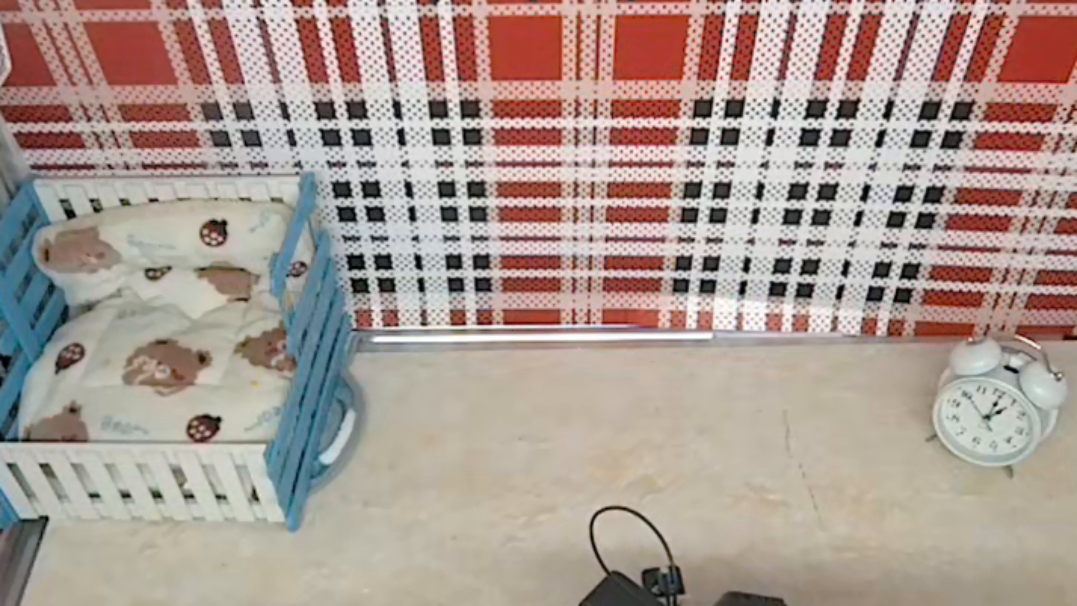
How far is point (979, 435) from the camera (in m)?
1.104
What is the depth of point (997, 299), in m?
1.236
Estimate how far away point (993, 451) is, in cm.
109.5
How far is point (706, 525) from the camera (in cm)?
107.5
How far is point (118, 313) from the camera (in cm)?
114.6
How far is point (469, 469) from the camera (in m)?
1.117
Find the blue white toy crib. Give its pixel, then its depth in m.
(322, 422), 1.141 m
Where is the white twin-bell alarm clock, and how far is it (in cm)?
(994, 407), 106.7 cm
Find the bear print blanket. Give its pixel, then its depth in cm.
(130, 367), 108.2 cm
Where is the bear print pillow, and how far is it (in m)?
(224, 250), 1.092 m
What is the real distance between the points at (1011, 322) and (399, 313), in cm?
69.8
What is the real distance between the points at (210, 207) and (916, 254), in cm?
74.3
